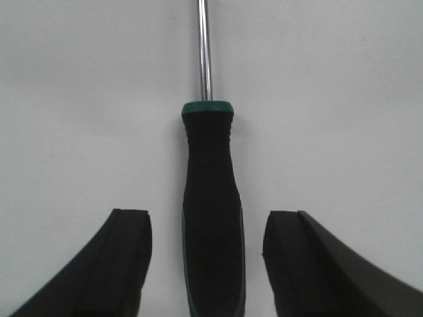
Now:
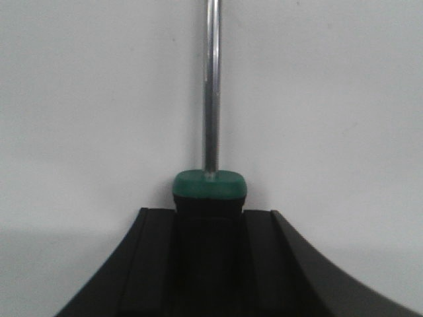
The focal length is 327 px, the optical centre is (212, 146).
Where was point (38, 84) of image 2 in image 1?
[86, 57]
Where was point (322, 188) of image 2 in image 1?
[292, 119]
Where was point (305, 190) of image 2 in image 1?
[280, 121]
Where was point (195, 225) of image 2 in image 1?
[197, 136]
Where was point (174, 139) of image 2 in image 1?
[180, 89]
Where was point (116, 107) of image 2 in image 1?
[139, 70]
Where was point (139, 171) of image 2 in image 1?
[157, 114]
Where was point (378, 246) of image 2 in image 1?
[342, 162]
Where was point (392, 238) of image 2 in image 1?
[353, 155]
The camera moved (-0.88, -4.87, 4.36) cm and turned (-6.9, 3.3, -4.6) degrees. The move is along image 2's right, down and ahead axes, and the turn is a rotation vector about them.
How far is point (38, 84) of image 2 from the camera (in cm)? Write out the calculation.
Same point in image 1: (86, 57)
Lens distortion: small
Without the rotation = (86, 57) rotated by (6.9, -3.3, 4.6) degrees = (67, -1)
Disparity in y = -1 − 84 = -85 px
Pixels from centre = -1 − 146 = -147 px
Depth = (focal length × move down − pixels from centre × move ahead) / disparity = (327 × (-4.87) − (-147) × 4.36) / (-85) = (-1592.49 − (-640.92)) / (-85) = -951.57 / (-85) = 11.2 cm
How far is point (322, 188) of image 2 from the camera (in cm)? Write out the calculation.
Same point in image 1: (292, 119)
Lens distortion: small
Without the rotation = (292, 119) rotated by (6.9, -3.3, 4.6) degrees = (277, 85)
Disparity in y = 85 − 188 = -103 px
Pixels from centre = 85 − 146 = -61 px
Depth = (focal length × move down − pixels from centre × move ahead) / disparity = (327 × (-4.87) − (-61) × 4.36) / (-103) = (-1592.49 − (-265.96)) / (-103) = -1326.53 / (-103) = 12.9 cm
